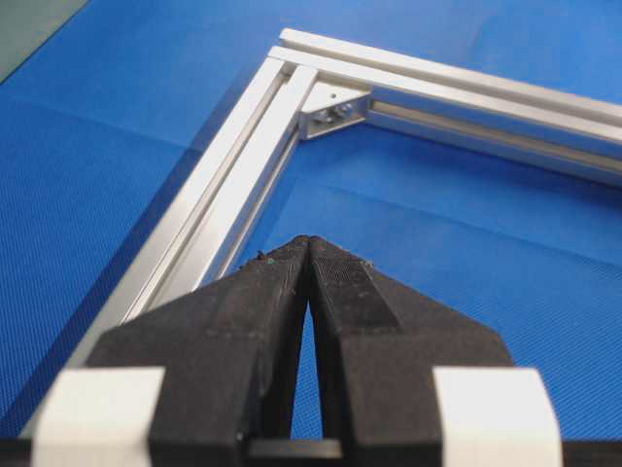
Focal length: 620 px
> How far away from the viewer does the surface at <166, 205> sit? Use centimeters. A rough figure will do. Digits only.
28
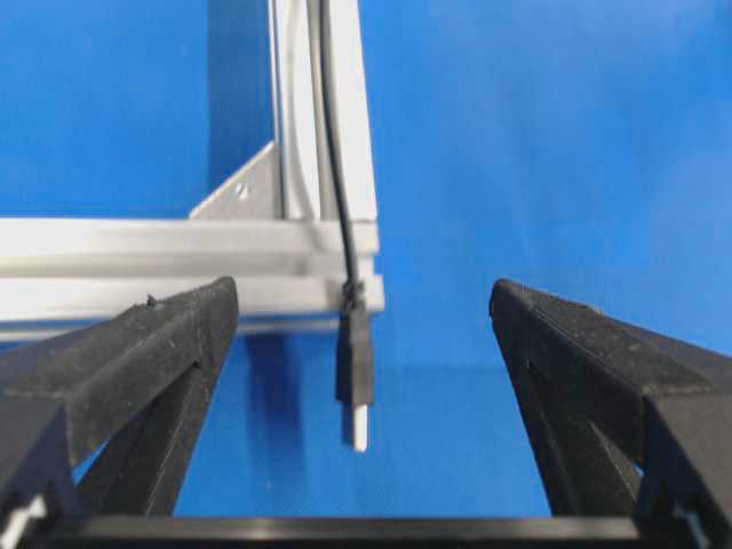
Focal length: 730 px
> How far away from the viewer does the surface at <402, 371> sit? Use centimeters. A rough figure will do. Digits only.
25
